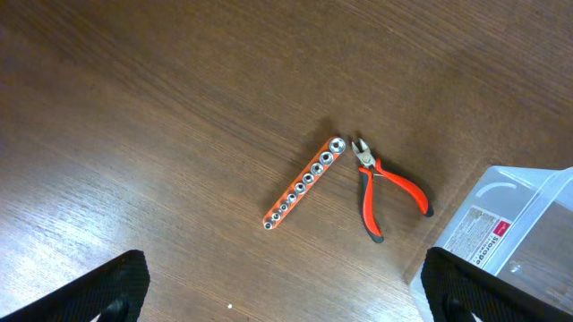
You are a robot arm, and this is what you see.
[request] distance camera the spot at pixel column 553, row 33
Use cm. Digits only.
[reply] 28.3
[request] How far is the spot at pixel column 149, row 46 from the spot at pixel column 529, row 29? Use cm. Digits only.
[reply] 38.6
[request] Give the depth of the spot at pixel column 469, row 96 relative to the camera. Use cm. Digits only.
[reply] 29.3
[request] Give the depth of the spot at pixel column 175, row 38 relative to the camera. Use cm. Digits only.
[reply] 30.5
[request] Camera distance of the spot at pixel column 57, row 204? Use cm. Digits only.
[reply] 33.1
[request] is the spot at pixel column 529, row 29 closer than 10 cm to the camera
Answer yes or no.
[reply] no
